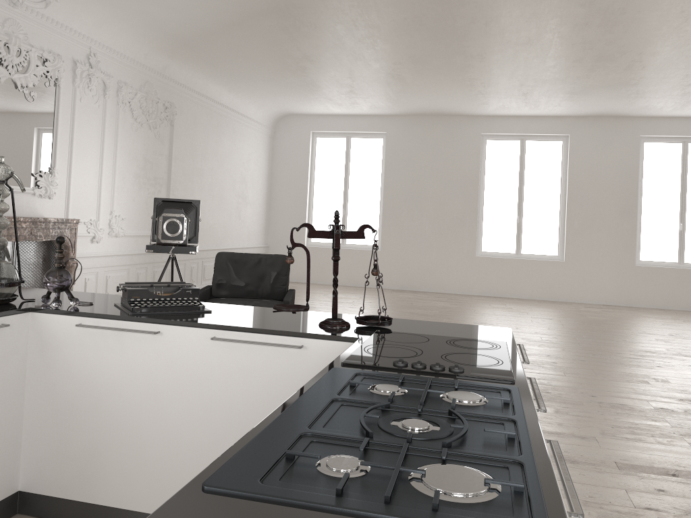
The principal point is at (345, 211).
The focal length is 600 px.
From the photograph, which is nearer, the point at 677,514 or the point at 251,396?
the point at 251,396

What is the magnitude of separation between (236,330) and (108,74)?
6339mm

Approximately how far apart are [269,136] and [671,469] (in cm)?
1119

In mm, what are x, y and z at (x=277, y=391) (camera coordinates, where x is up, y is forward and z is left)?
(-700, 2314, 263)

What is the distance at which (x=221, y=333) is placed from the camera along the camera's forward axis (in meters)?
2.37

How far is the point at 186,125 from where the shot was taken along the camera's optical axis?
9803 mm

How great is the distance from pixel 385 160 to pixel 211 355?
434 inches

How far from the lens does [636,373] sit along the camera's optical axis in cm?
590

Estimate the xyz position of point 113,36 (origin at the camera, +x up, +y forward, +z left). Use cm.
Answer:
(225, 768, 299)

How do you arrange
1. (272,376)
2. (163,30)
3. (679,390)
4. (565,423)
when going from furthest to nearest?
(163,30)
(679,390)
(565,423)
(272,376)

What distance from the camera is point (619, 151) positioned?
12109 mm

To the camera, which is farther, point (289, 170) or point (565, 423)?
point (289, 170)

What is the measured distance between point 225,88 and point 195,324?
353 inches

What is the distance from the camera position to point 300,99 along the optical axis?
472 inches

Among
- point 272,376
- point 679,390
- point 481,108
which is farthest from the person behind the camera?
point 481,108

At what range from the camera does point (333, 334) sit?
90.0 inches

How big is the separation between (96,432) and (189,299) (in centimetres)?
66

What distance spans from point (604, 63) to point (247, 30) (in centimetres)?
505

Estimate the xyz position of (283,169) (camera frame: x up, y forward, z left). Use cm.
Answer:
(96, 1371, 142)

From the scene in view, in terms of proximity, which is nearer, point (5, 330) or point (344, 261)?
point (5, 330)

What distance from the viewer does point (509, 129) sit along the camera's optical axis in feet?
41.4

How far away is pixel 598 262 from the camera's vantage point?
12119 mm

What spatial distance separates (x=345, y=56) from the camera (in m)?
8.83
